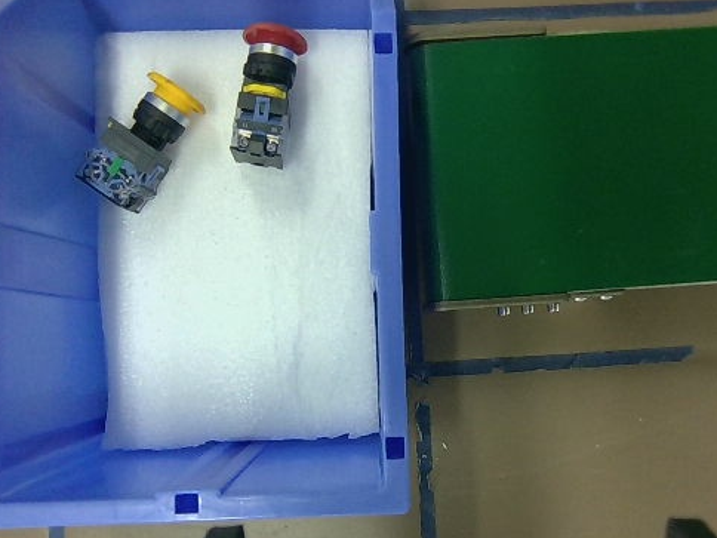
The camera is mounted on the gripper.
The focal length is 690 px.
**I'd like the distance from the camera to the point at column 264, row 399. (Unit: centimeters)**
around 40.9 cm

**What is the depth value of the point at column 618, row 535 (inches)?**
around 17.1 in

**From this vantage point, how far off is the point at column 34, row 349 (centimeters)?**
around 36.4 cm

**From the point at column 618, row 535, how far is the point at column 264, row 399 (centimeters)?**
around 24.7 cm

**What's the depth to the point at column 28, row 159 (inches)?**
around 14.8 in

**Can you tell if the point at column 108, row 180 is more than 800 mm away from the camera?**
nope

